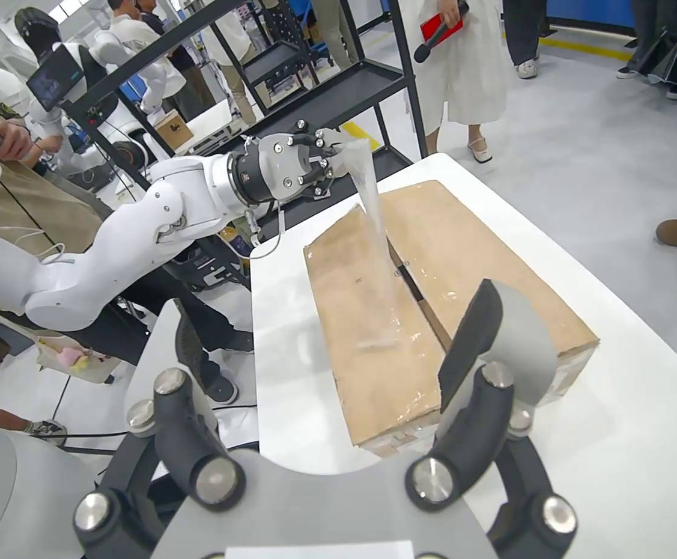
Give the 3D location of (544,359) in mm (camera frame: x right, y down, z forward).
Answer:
(55, 22, 76)

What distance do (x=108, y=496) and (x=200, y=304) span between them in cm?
109.3

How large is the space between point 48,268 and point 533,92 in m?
2.499

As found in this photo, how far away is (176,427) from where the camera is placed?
0.068 m

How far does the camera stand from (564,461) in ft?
1.067

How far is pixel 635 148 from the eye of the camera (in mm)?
1246

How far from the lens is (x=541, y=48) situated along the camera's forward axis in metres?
2.035

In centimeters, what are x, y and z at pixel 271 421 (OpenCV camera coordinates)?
(-11.1, 23.9, 48.8)

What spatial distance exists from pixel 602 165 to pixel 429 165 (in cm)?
117.8

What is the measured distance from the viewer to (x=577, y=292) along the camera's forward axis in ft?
1.381

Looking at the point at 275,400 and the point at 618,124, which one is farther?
the point at 618,124

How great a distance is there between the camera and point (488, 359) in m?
0.080

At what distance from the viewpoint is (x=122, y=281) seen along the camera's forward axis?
41.0cm

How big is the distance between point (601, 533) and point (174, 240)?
1.956 feet

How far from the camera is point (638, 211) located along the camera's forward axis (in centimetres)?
108.1

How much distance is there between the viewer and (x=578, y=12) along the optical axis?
1.797 m

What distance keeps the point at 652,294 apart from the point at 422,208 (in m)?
1.099

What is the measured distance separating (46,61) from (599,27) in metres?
3.199

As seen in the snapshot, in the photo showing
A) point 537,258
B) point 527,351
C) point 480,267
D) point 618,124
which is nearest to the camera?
point 527,351

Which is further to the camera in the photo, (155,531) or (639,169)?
(639,169)

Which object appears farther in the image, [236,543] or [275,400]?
[275,400]

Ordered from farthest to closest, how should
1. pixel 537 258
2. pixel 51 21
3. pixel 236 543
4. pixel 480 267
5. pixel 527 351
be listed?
pixel 51 21
pixel 537 258
pixel 480 267
pixel 527 351
pixel 236 543

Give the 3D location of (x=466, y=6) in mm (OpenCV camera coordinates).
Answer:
(467, -994, 951)
